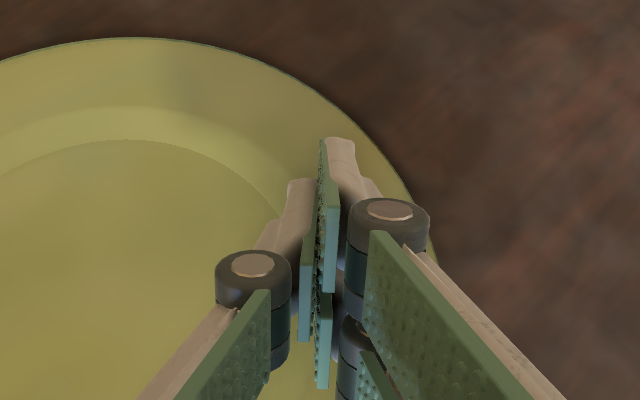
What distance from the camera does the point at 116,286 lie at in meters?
0.210

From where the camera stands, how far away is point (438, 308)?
0.265 feet

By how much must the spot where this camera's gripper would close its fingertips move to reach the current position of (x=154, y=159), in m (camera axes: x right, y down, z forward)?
(-0.081, -0.031, 0.060)

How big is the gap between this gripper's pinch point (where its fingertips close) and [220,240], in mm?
64

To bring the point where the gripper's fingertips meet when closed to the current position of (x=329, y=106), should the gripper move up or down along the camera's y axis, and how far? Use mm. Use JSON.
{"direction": "up", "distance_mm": 59}

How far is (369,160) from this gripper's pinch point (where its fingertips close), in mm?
67

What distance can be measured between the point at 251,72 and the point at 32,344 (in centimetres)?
16.0

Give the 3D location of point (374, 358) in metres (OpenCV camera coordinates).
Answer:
(0.014, 0.039, 0.119)

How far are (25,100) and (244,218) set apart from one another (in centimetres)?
12.7

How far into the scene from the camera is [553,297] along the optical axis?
0.719 ft

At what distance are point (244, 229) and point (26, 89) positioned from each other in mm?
134

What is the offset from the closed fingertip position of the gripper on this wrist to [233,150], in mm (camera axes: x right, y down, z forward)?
(-42, -36, 59)

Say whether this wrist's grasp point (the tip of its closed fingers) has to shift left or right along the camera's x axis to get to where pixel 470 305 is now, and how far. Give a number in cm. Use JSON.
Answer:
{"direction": "right", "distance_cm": 3.0}

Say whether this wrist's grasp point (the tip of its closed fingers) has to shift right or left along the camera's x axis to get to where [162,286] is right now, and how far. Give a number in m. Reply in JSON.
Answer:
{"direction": "left", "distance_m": 0.069}

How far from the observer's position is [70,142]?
236 millimetres

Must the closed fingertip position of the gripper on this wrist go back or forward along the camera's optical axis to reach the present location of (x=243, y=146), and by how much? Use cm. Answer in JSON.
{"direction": "forward", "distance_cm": 5.8}

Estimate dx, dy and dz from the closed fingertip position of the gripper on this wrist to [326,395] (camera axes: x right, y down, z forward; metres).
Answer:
(0.003, 0.067, 0.016)

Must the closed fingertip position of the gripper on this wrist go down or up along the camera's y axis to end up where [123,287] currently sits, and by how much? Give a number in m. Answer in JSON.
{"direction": "down", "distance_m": 0.027}

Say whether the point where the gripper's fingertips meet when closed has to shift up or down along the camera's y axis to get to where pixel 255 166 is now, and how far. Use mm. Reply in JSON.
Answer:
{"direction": "up", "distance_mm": 28}

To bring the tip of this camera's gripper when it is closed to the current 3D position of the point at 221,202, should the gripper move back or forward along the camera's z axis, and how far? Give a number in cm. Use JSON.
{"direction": "forward", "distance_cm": 5.2}
